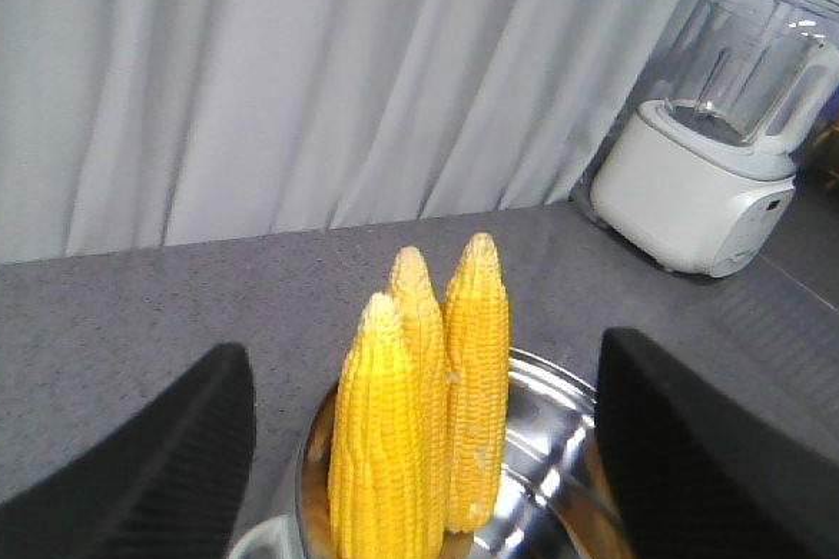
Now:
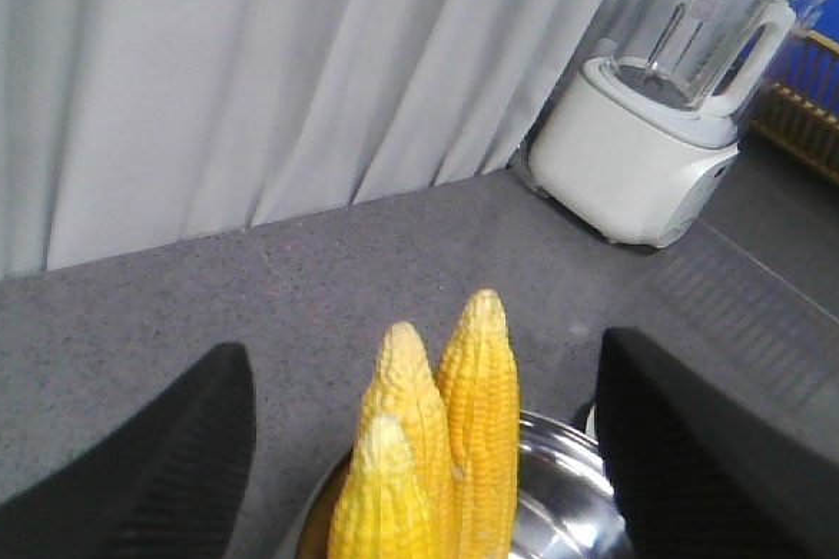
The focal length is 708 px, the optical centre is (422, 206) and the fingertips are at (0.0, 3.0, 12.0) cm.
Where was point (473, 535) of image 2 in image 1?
[465, 430]
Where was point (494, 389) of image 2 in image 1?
[485, 310]
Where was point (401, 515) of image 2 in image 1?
[389, 362]
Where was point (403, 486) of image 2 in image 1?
[391, 342]
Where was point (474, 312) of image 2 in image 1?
[472, 249]
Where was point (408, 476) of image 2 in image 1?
[396, 337]
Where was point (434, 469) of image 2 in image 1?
[428, 358]
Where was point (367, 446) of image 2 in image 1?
[367, 312]
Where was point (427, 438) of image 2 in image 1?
[423, 331]
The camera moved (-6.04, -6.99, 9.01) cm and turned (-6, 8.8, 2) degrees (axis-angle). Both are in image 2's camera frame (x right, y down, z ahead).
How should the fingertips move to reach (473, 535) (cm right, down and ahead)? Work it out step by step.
Match in image 1: (465, 430)
Lens distortion: small
Corrected for the turn = (465, 430) rotated by (6, -8.8, -2) degrees = (363, 351)
Disparity in y = 351 - 535 = -184 px
Pixels from centre = 351 - 206 = 145 px
Depth = (focal length * move down - pixels from centre * move ahead) / disparity = (708 * (-6.99) - 145 * 9.01) / (-184) = (-4948.92 - 1306.45) / (-184) = -6255.37 / (-184) = 34.0 cm
Right of the camera = (x - centre x) * depth / focal length = (473 - 422) * 34.0 / 708 = 2.4 cm
Down from the camera = (y - centre y) * depth / focal length = (535 - 206) * 34.0 / 708 = 15.8 cm
From the fingertips = (right, down, depth) - fingertips = (2.4, 15.8, 34.0) - (0.0, 3.0, 12.0) = (2.4, 12.8, 22.0) cm
Is that point where the fingertips would close? no
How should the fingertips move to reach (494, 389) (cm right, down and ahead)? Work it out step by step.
Match in image 1: (485, 310)
Lens distortion: small
Corrected for the turn = (485, 310) rotated by (6, -8.8, -2) degrees = (378, 235)
Disparity in y = 235 - 389 = -154 px
Pixels from centre = 235 - 206 = 29 px
Depth = (focal length * move down - pixels from centre * move ahead) / disparity = (708 * (-6.99) - 29 * 9.01) / (-154) = (-4948.92 - 261.29) / (-154) = -5210.21 / (-154) = 33.8 cm
Right of the camera = (x - centre x) * depth / focal length = (494 - 422) * 33.8 / 708 = 3.4 cm
Down from the camera = (y - centre y) * depth / focal length = (389 - 206) * 33.8 / 708 = 8.7 cm
From the fingertips = (right, down, depth) - fingertips = (3.4, 8.7, 33.8) - (0.0, 3.0, 12.0) = (3.4, 5.7, 21.8) cm
Is that point where the fingertips would close? no
